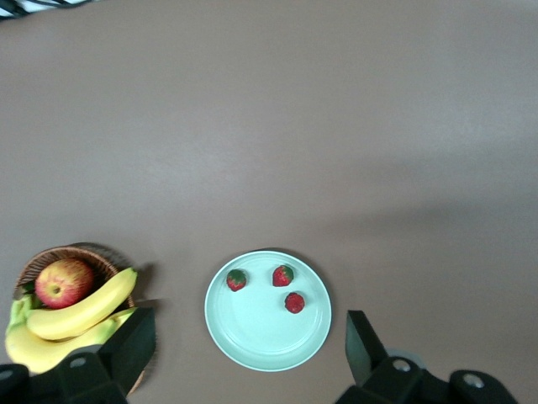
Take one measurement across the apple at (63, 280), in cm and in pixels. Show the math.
Actual size ≈ 7.0 cm
Edge pixels: (54, 262), (75, 303)
Size in pixels = √((75 - 54)² + (303 - 262)²) = 46 px
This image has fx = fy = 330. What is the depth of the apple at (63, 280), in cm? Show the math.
Depth = focal length · actual size / size in pixels = 330 · 7.0 / 46 = 50.2 cm
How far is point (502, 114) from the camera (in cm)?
46.9
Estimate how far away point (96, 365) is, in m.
0.102
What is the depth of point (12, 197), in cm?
54.5
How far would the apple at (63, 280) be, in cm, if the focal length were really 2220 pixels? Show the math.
Depth = focal length · actual size / size in pixels = 2220 · 7.0 / 46 = 337.8 cm
